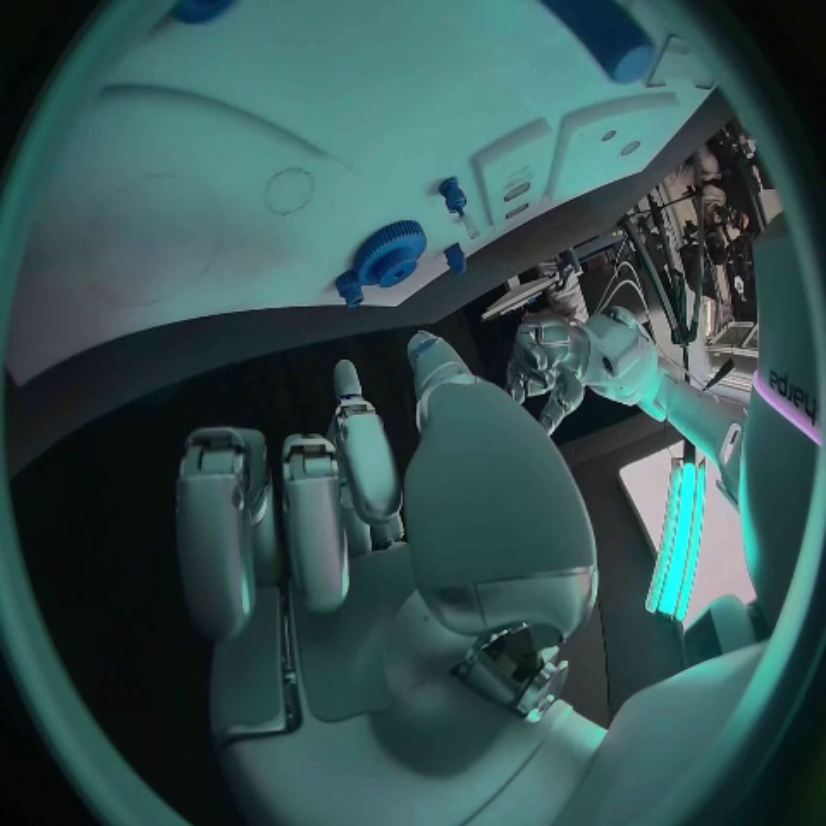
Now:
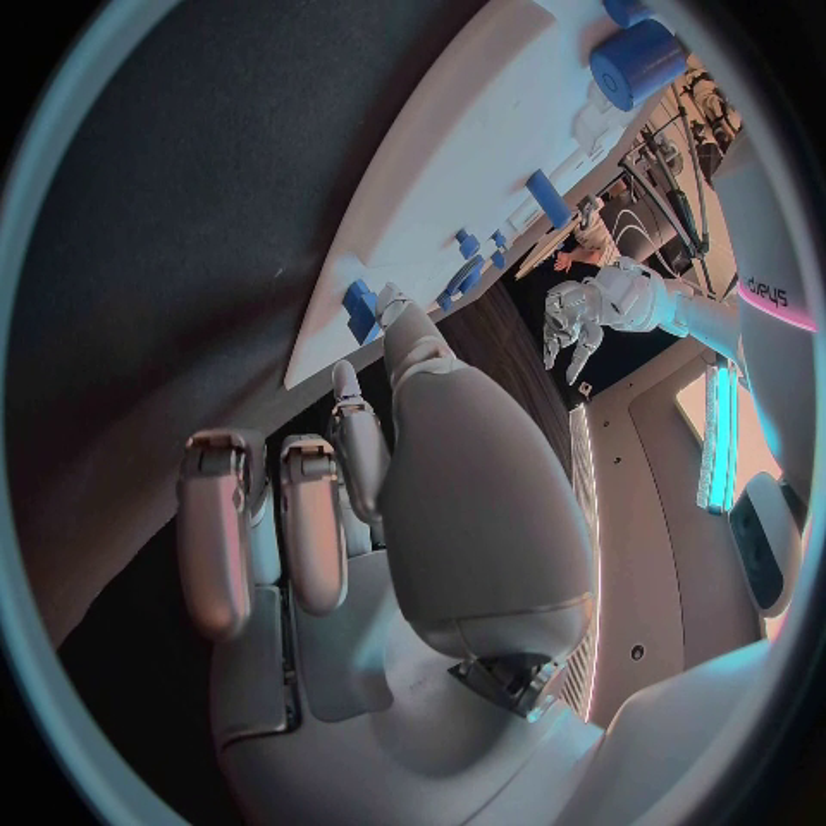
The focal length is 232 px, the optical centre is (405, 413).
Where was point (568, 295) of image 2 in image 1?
[549, 329]
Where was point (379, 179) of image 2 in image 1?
out of view
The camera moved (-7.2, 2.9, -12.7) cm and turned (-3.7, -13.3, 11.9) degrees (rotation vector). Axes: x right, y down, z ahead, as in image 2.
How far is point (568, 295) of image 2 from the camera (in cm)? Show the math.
Same point in image 1: (549, 329)
Lens distortion: too large to triangulate
Estimated depth ≈ 32.1 cm
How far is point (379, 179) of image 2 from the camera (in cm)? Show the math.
Same point in image 1: out of view, so can't triangulate
Estimated depth ≈ 7.0 cm
